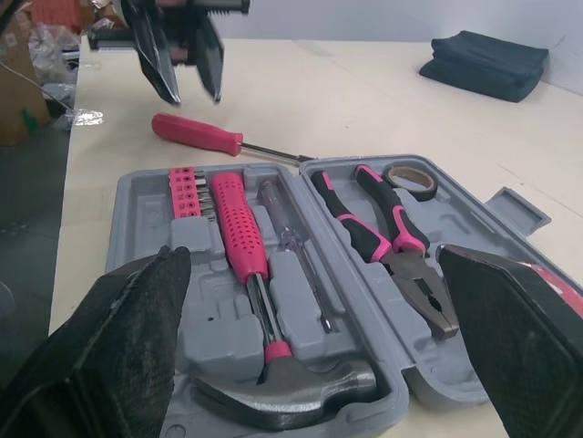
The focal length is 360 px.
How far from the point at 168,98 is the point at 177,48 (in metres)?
0.038

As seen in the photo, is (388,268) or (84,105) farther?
(84,105)

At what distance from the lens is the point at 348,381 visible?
5.68 inches

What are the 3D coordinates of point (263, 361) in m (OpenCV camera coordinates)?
(-0.013, 0.062, 0.155)

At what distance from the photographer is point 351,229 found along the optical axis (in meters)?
0.221

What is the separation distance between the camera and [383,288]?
185 millimetres

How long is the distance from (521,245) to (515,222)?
0.83 inches

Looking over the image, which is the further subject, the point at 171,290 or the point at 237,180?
the point at 237,180

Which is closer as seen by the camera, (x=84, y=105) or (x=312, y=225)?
(x=312, y=225)

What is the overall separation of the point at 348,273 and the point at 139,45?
181 mm

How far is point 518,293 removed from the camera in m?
0.066

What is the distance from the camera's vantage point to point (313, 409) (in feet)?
0.439

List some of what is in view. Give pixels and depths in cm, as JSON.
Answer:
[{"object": "pink-handled screwdriver", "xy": [196, 133], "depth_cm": 32.2}]

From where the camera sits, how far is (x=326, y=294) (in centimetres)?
18.3

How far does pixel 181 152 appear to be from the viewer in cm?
31.9

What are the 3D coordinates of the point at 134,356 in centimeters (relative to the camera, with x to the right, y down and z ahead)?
(-2.8, 2.4, 6.2)

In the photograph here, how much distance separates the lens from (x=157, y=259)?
8.1cm

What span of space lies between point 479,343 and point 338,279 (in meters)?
0.110
